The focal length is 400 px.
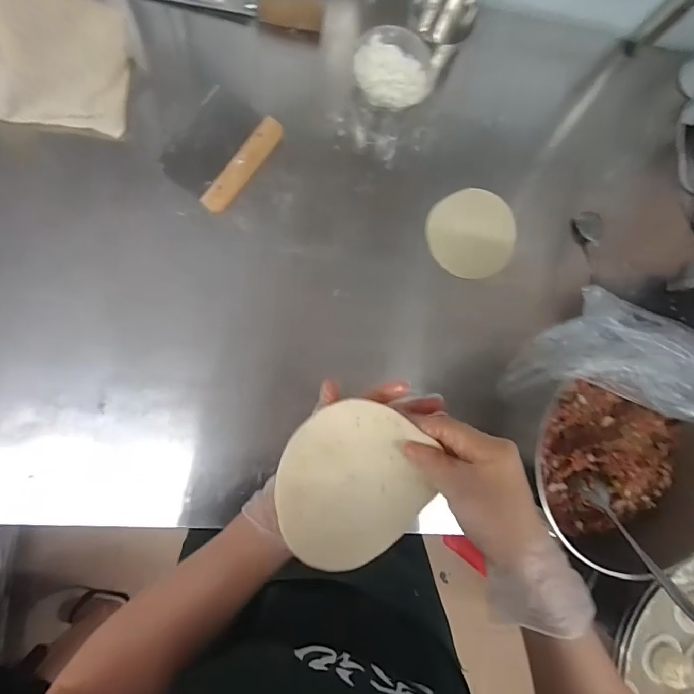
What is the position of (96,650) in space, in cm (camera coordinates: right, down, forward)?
(-19.2, 23.3, 30.8)

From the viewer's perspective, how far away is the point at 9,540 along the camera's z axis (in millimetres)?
1075

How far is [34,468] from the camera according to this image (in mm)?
507

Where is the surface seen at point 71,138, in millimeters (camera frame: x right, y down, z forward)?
(-367, -276, 543)

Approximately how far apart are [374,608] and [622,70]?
3.070 feet

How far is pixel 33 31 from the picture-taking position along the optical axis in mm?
460

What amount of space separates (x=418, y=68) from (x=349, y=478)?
563mm

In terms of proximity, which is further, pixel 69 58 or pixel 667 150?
pixel 667 150

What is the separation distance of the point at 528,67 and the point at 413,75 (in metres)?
0.346

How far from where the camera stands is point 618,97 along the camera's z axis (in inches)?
29.20

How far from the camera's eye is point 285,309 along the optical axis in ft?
2.029

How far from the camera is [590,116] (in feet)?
2.606

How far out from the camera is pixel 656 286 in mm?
625

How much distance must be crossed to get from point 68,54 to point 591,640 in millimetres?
776

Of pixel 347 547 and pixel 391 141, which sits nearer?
pixel 347 547

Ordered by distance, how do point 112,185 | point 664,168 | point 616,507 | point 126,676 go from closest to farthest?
point 126,676, point 616,507, point 112,185, point 664,168

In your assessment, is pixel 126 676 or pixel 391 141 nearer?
pixel 126 676

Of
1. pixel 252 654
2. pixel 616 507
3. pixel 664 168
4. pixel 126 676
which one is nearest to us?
pixel 252 654

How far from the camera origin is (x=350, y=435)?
1.066ft

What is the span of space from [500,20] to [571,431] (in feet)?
2.244

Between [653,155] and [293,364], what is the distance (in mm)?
751

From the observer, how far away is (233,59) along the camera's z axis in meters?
0.655

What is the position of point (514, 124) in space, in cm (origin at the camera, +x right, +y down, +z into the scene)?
(35.2, -46.9, 85.6)
